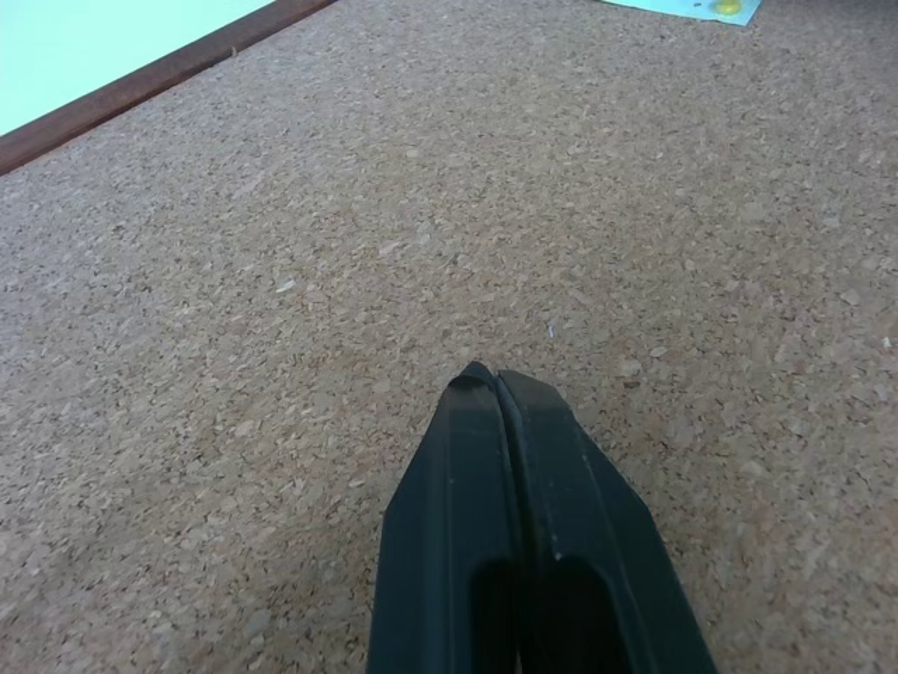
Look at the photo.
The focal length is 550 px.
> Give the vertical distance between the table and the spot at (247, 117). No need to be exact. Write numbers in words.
zero millimetres
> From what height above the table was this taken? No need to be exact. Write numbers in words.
ninety-five millimetres
